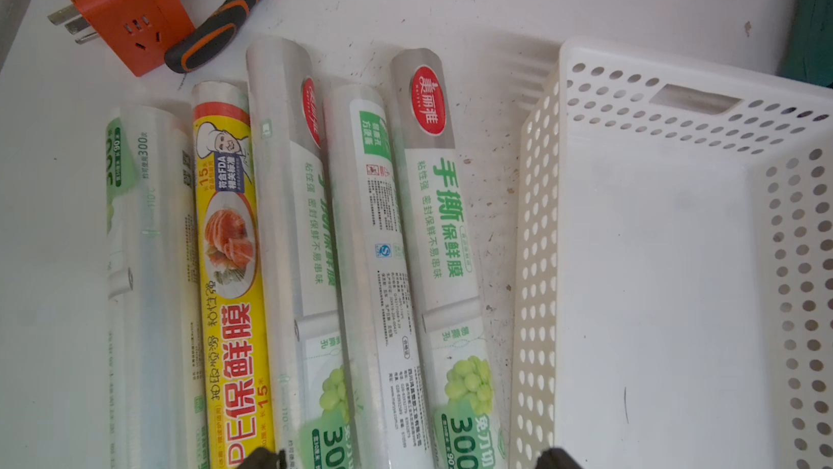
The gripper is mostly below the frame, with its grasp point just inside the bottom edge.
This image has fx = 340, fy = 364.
finger-to-basket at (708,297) gap (meters): 0.34
